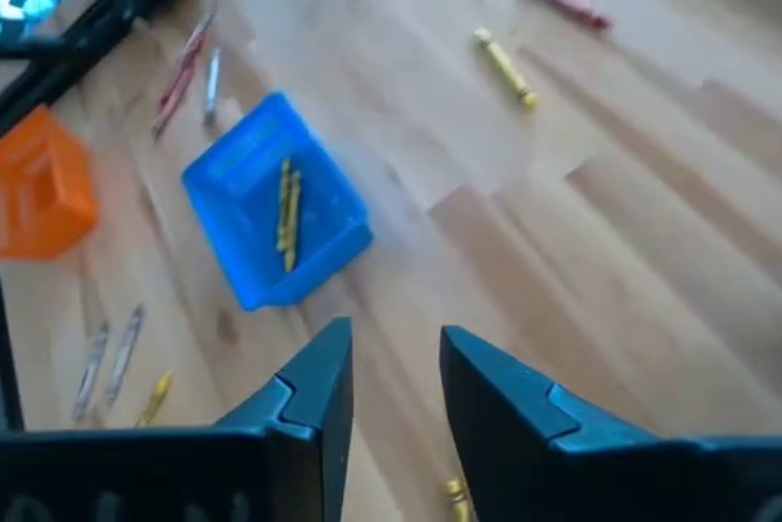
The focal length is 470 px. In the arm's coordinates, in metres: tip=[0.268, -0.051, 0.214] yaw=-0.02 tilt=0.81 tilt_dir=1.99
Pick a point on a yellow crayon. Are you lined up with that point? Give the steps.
Yellow crayon: pixel (526, 96)
Spot straight below the gripper: (521, 403)
Error right in the image ≈ 0.031 m
Error up in the image ≈ 0.226 m
Image right, in the arm's axes = (cos(yaw), sin(yaw)) = (cos(-0.02), sin(-0.02)) = (1.000, -0.020)
Image up, in the arm's axes = (-sin(yaw), cos(yaw)) = (0.020, 1.000)
Move = error right × image right + error up × image up = 0.031 × (1.000, -0.020) + 0.226 × (0.020, 1.000) = (0.036, 0.225) m
Goal = tip + move = (0.268, -0.051) + (0.036, 0.225) = (0.304, 0.174) m
Distance to move = √(0.036² + 0.225²) = 0.228 m
Lined up (within 0.02 m)? 0.228 ≥ 0.02, so no
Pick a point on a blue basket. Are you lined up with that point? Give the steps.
Blue basket: pixel (230, 180)
Spot straight below the gripper: (521, 403)
Error right in the image ≈ -0.227 m
Error up in the image ≈ 0.198 m
Image right, in the arm's axes = (cos(yaw), sin(yaw)) = (cos(-0.02), sin(-0.02)) = (1.000, -0.020)
Image up, in the arm's axes = (-sin(yaw), cos(yaw)) = (0.020, 1.000)
Move = error right × image right + error up × image up = -0.227 × (1.000, -0.020) + 0.198 × (0.020, 1.000) = (-0.223, 0.203) m
Goal = tip + move = (0.268, -0.051) + (-0.223, 0.203) = (0.045, 0.152) m
Distance to move = √((-0.223)² + 0.203²) = 0.302 m
Lined up (within 0.02 m)? 0.302 ≥ 0.02, so no
